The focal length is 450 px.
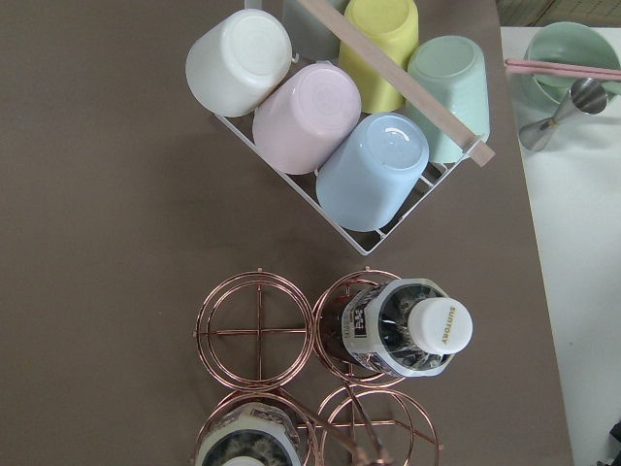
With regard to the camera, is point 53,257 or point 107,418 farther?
point 53,257

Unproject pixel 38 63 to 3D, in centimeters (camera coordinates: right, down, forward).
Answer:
(-29.2, -18.5, 48.2)

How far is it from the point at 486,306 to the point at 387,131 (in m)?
0.22

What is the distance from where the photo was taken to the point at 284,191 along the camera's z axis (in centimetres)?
47.1

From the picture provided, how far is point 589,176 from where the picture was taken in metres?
0.61

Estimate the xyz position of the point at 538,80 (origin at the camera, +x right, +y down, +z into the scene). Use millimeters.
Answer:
(293, -200, 580)

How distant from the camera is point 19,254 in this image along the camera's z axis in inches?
17.18

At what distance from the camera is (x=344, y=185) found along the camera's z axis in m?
0.38

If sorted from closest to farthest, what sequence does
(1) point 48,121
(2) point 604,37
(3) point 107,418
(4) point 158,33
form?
1. (3) point 107,418
2. (1) point 48,121
3. (4) point 158,33
4. (2) point 604,37

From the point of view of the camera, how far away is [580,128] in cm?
62.4

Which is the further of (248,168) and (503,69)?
(503,69)

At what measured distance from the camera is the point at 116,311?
1.418 feet

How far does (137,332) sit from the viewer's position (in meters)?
0.43

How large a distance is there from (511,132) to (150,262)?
41.1 cm

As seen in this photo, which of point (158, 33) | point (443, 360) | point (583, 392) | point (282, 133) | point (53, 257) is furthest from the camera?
point (583, 392)

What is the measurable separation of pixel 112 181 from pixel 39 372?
0.634 feet

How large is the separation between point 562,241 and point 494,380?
242 millimetres

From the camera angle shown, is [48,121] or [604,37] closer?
[48,121]

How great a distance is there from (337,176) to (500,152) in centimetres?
22.5

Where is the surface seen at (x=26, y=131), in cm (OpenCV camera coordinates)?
(-29.3, -10.7, 46.4)

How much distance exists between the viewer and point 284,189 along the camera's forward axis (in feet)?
1.55

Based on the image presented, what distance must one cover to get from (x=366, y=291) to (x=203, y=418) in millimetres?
201

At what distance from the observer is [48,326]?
42.4 centimetres
